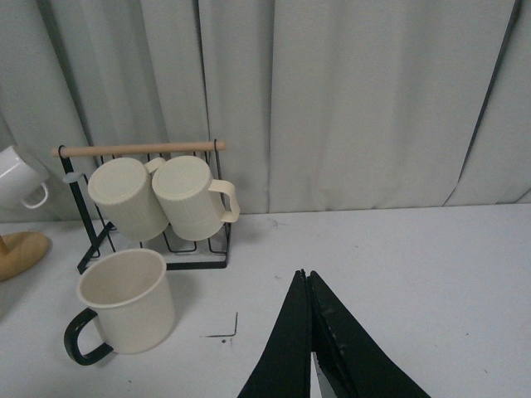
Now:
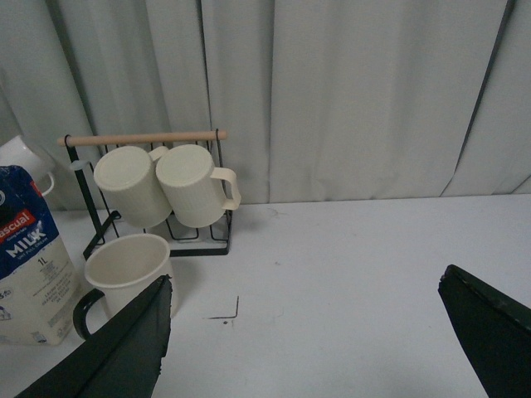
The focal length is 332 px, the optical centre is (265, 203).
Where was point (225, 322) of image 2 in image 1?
[223, 341]
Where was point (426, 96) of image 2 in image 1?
[429, 105]
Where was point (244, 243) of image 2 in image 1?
[243, 255]
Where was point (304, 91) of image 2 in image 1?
[305, 100]
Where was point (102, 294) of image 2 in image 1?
[95, 314]
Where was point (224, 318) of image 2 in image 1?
[222, 337]
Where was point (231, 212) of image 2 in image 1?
[229, 224]
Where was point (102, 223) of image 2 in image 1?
[97, 235]
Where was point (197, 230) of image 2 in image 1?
[194, 242]
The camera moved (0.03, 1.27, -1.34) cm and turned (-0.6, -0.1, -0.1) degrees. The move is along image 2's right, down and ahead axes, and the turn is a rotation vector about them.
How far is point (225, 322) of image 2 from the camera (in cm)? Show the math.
Match in image 1: (223, 341)
Lens distortion: small
Without the rotation = (223, 341) rotated by (0.6, 0.1, 0.1) degrees = (224, 337)
Shift in y = 337 - 322 = 15 px
Pixels from centre = 337 - 203 = 134 px
Depth = (focal length × move down - pixels from centre × move ahead) / shift = (332 × 1.27 - 134 × (-1.34)) / 15 = (421.64 - (-179.56)) / 15 = 601.2 / 15 = 40.1 cm
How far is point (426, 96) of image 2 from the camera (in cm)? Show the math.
Match in image 1: (429, 105)
Lens distortion: small
Without the rotation = (429, 105) rotated by (0.6, 0.1, 0.1) degrees = (430, 101)
Shift in y = 101 - 96 = 5 px, too small to triangulate
Depth by eye ≈ 51.9 cm
